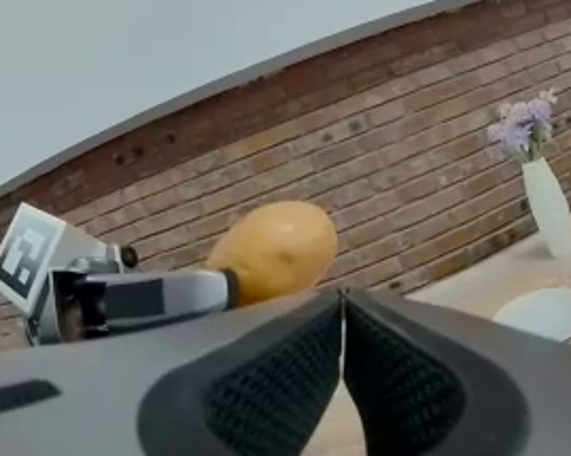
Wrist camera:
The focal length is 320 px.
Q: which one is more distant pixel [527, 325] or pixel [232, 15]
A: pixel [232, 15]
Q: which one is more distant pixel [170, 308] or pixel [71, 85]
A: pixel [71, 85]
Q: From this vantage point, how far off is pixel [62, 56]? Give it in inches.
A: 33.5 in
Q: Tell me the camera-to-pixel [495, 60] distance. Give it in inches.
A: 30.0 in
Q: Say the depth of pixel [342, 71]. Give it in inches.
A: 33.5 in
